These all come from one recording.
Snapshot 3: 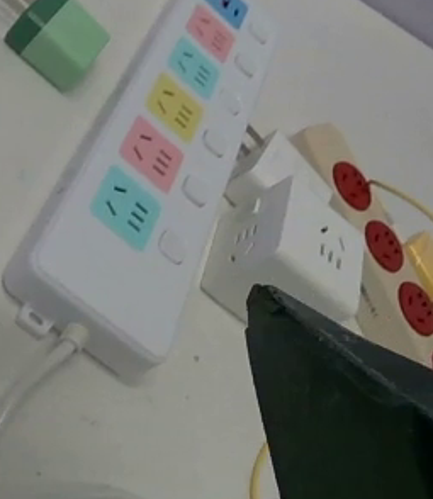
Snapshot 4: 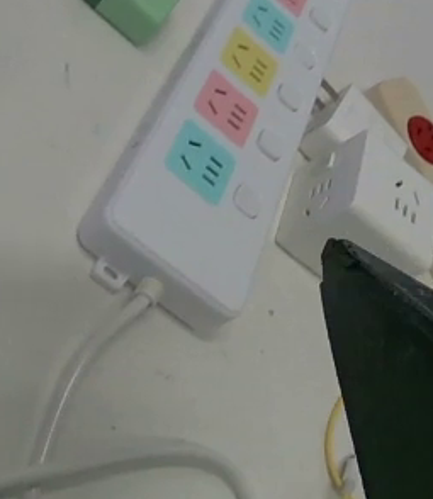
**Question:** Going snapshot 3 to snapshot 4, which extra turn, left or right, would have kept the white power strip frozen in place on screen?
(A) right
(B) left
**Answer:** (A) right

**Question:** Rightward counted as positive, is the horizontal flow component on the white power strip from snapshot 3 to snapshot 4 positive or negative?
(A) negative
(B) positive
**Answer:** (B) positive

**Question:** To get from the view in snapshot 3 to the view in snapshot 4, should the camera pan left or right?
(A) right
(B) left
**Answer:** (B) left

